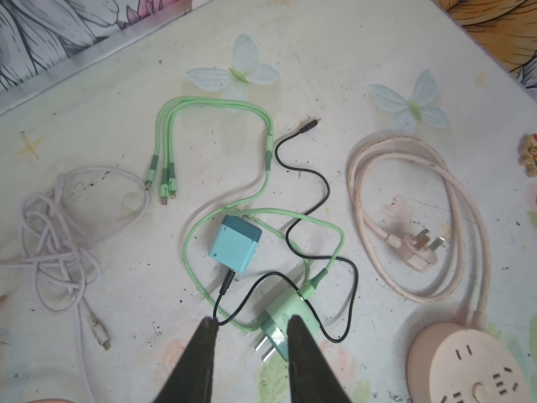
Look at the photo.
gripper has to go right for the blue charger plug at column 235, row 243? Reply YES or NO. NO
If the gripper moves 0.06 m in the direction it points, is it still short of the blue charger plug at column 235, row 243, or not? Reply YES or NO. YES
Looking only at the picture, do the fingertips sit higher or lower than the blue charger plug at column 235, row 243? lower
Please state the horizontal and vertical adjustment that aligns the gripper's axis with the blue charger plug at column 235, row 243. 0.015 m left, 0.062 m down
